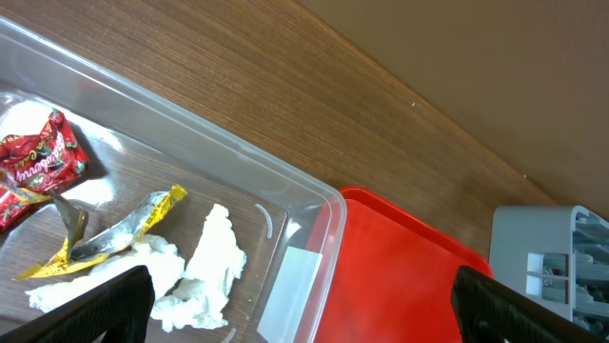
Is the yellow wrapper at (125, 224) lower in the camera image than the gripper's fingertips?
No.
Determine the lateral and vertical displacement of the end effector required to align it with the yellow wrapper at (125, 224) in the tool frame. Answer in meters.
Shift 0.140 meters left and 0.069 meters down.
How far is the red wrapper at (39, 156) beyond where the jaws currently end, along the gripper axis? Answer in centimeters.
That'd be 14.3 centimeters.
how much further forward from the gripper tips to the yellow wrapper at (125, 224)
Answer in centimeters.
Estimated 12.6 centimeters.
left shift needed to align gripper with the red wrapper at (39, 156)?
yes
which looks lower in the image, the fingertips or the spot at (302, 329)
In the image, the spot at (302, 329) appears lower than the fingertips.
